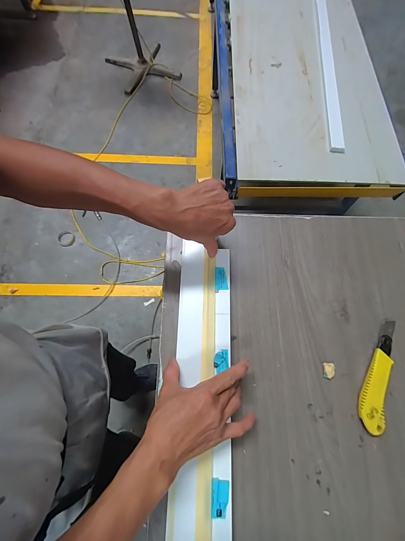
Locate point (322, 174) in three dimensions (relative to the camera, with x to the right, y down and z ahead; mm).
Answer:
(423, -335, 880)

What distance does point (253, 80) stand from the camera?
1.063 meters

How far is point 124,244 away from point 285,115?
1.024 metres

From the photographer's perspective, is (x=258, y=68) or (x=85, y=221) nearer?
(x=258, y=68)

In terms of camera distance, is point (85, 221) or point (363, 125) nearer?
point (363, 125)

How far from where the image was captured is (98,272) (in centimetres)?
142.1

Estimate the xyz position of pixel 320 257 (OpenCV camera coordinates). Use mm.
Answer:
(224, -25, 482)

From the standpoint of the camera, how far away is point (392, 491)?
36.5 centimetres

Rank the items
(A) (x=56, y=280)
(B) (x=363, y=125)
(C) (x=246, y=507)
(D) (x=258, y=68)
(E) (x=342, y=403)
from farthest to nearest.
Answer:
1. (A) (x=56, y=280)
2. (D) (x=258, y=68)
3. (B) (x=363, y=125)
4. (E) (x=342, y=403)
5. (C) (x=246, y=507)

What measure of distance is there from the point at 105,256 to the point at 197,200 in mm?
1221

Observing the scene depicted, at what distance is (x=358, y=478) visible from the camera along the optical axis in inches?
14.51

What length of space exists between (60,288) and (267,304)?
1.267 m

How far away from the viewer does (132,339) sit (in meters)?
1.315

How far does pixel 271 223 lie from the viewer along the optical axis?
49.9 cm

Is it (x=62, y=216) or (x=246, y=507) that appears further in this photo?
(x=62, y=216)

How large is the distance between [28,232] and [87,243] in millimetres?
335

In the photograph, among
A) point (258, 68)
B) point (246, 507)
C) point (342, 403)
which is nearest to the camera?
point (246, 507)

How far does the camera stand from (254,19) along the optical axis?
3.860 feet

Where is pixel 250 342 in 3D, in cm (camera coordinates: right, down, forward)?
(8.1, 11.9, 43.0)

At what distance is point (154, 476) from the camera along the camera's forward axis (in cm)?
28.9

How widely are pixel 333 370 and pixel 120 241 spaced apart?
4.340ft

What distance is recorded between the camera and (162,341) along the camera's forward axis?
43.2 cm

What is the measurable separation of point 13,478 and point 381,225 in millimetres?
639
